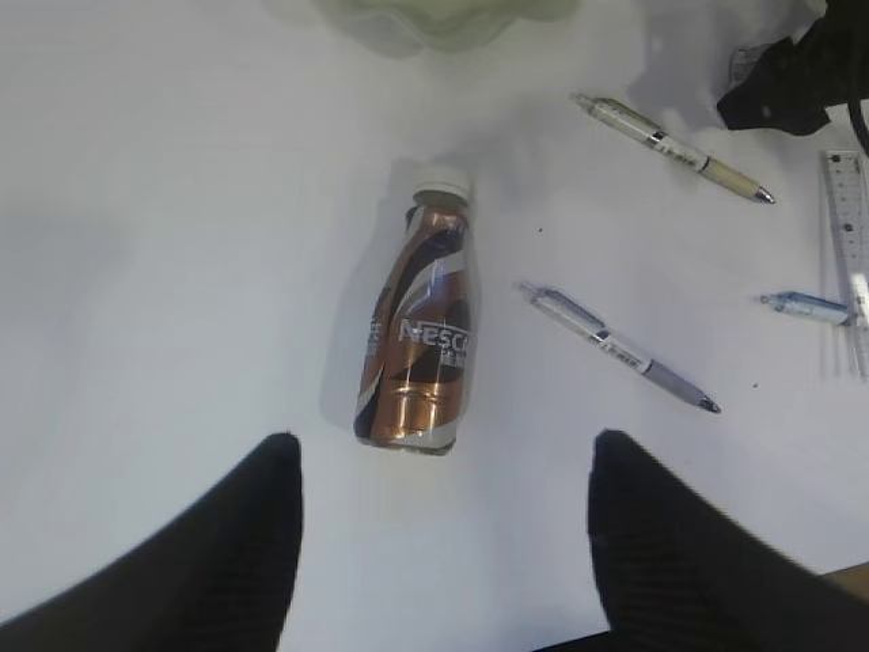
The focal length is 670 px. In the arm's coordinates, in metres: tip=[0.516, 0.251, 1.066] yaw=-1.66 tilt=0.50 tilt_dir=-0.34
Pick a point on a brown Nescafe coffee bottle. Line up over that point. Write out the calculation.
Brown Nescafe coffee bottle: at (412, 390)
Going straight down, the gripper lands at: (382, 413)
Error right in the image ≈ 0.015 m
Error up in the image ≈ 0.012 m
Image right, in the arm's axes = (cos(yaw), sin(yaw)) = (cos(-1.66), sin(-1.66)) = (-0.089, -0.996)
Image up, in the arm's axes = (-sin(yaw), cos(yaw)) = (0.996, -0.089)
Move = error right · image right + error up · image up = 0.015 · (-0.089, -0.996) + 0.012 · (0.996, -0.089) = (0.011, -0.016) m
Goal = tip + move = (0.516, 0.251) + (0.011, -0.016) = (0.527, 0.235) m
Distance to move = √(0.011² + (-0.016)²) = 0.019 m
Lined up before moving (within 0.02 m)? 0.019 < 0.02, so yes
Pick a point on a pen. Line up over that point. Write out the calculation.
Pen: at (611, 112)
Going straight down, the gripper lands at: (382, 413)
Error right in the image ≈ 0.147 m
Error up in the image ≈ 0.192 m
Image right, in the arm's axes = (cos(yaw), sin(yaw)) = (cos(-1.66), sin(-1.66)) = (-0.089, -0.996)
Image up, in the arm's axes = (-sin(yaw), cos(yaw)) = (0.996, -0.089)
Move = error right · image right + error up · image up = 0.147 · (-0.089, -0.996) + 0.192 · (0.996, -0.089) = (0.178, -0.163) m
Goal = tip + move = (0.516, 0.251) + (0.178, -0.163) = (0.694, 0.088) m
Distance to move = √(0.178² + (-0.163)²) = 0.241 m
Lined up before moving (within 0.02 m)? 0.241 ≥ 0.02, so no
